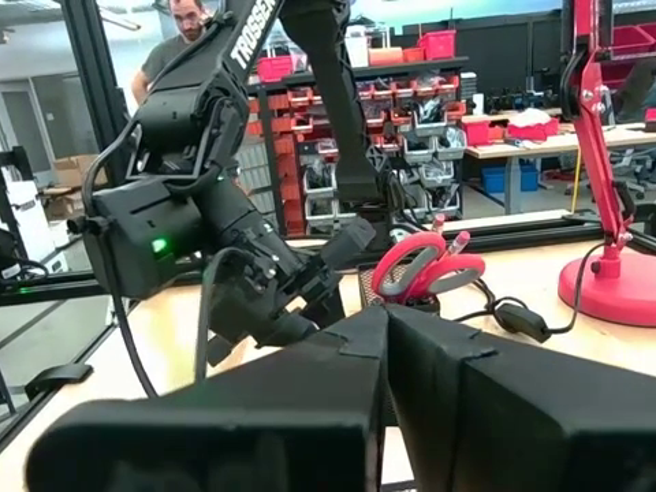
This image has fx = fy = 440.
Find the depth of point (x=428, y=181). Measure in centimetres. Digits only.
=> 221.2
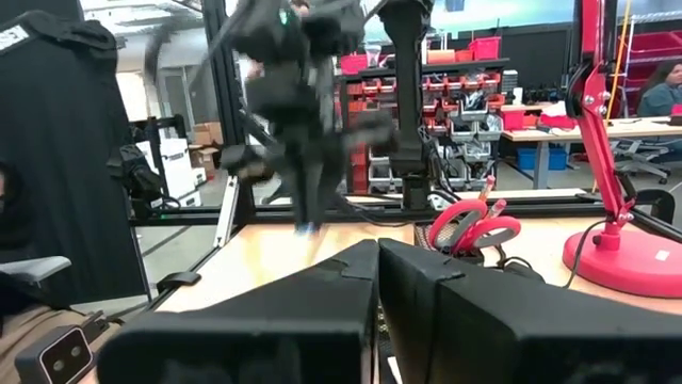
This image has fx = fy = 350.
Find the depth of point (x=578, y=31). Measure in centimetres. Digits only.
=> 31.8
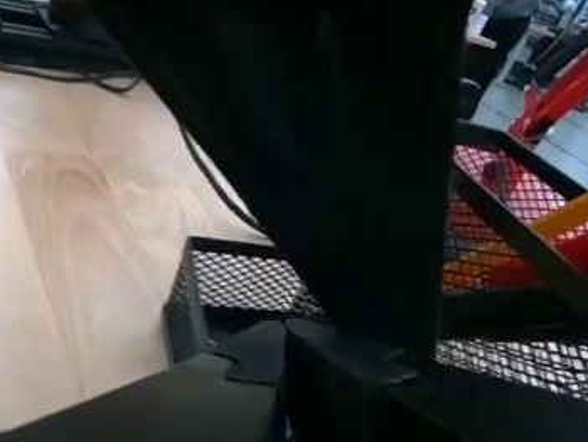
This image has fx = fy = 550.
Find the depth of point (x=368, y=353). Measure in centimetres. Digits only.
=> 7.8
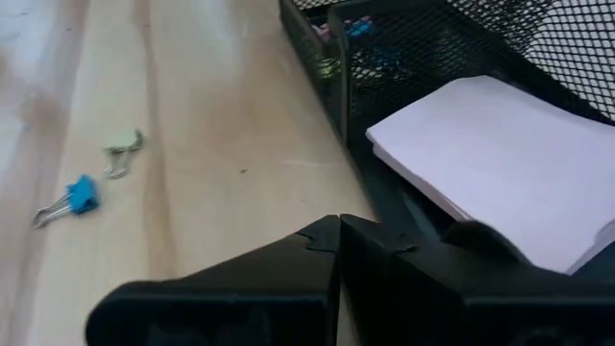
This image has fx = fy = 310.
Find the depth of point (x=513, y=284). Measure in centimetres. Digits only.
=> 4.3
